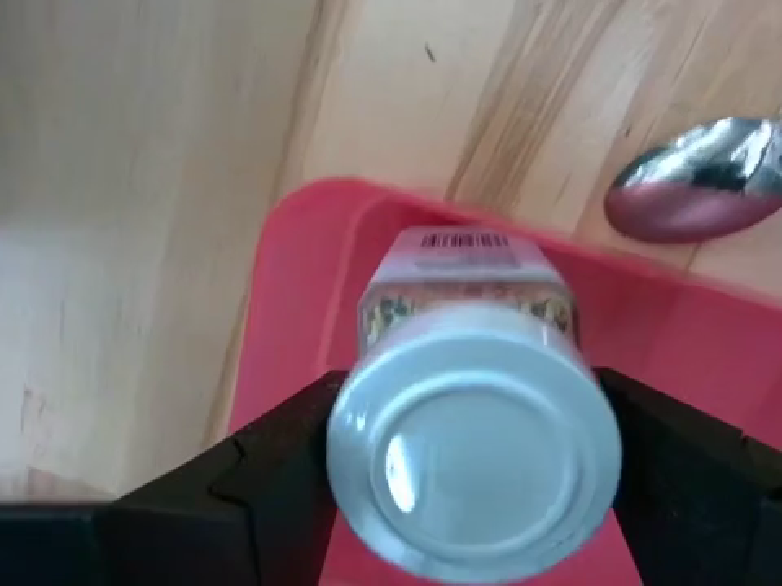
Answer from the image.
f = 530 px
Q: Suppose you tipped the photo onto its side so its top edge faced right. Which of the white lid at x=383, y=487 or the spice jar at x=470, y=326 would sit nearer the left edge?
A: The white lid
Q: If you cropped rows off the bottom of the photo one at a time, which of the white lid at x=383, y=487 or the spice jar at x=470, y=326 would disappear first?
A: The white lid
